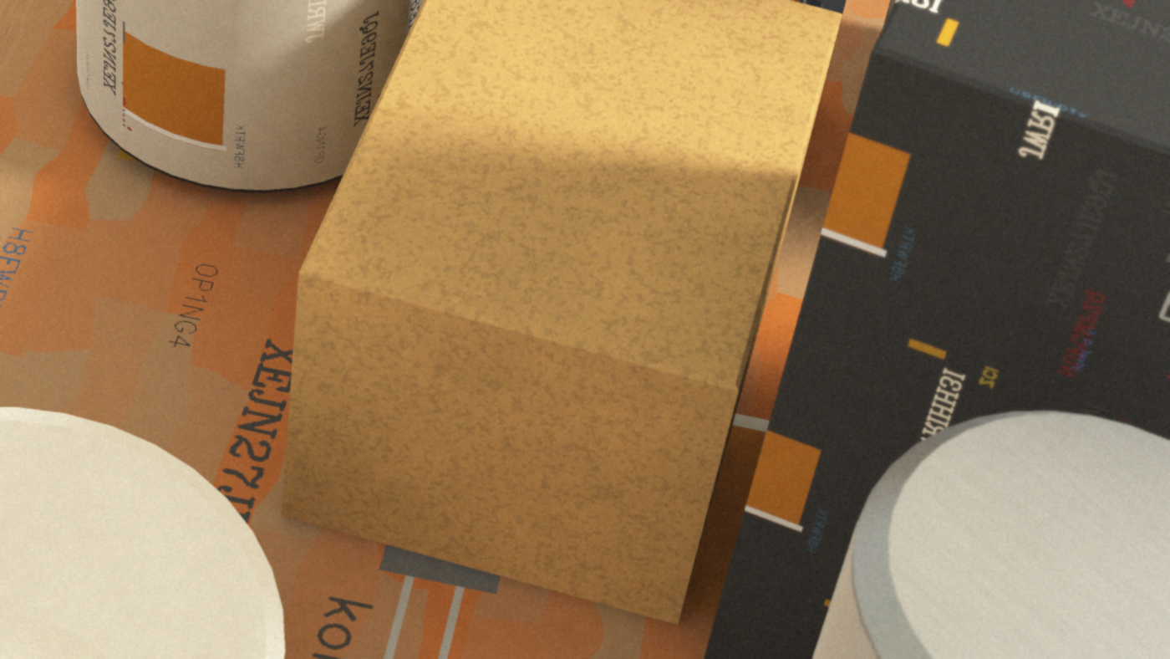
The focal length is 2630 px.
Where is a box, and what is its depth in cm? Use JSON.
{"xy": [551, 285], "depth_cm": 45.4}
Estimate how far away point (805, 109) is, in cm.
49.3
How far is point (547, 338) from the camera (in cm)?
44.6
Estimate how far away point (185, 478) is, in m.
0.46
